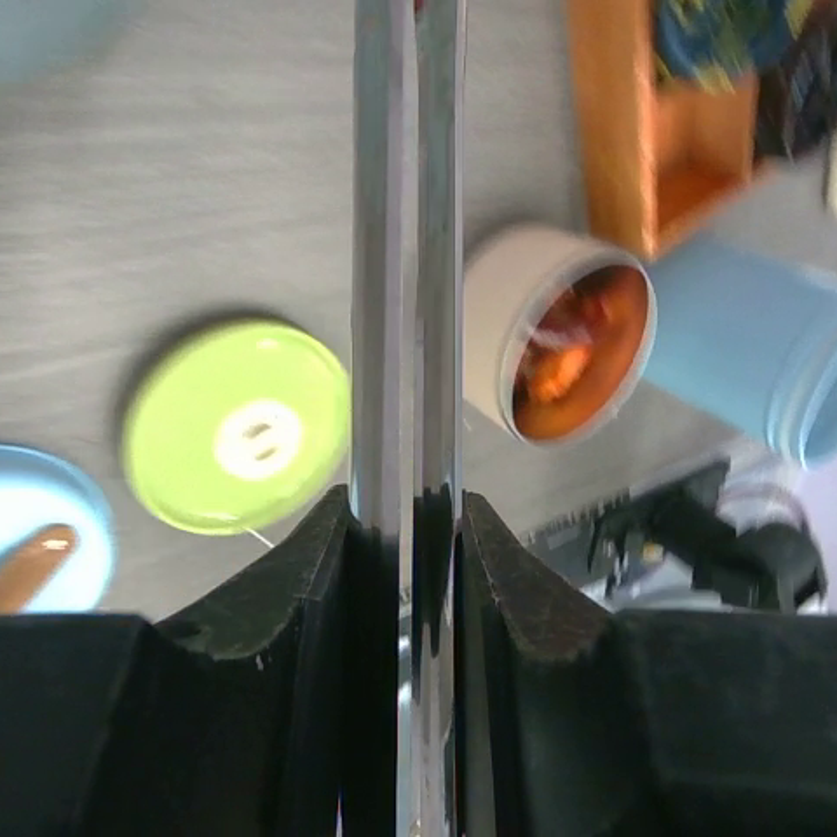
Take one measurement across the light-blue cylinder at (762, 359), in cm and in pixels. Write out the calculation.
Real size ≈ 10.2 cm
Endpoints: (741, 429), (793, 264)
Size in pixels = √((793 − 741)² + (429 − 264)²) = 173 px
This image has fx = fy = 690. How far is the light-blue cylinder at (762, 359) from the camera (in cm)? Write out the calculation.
Depth = focal length × real size ÷ size in pixels = 690 × 10.2 ÷ 173 = 40.7 cm
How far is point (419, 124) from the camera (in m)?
0.111
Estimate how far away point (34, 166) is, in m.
0.242
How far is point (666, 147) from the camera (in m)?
0.429
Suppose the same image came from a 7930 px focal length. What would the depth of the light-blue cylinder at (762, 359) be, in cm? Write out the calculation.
Depth = focal length × real size ÷ size in pixels = 7930 × 10.2 ÷ 173 = 467.5 cm
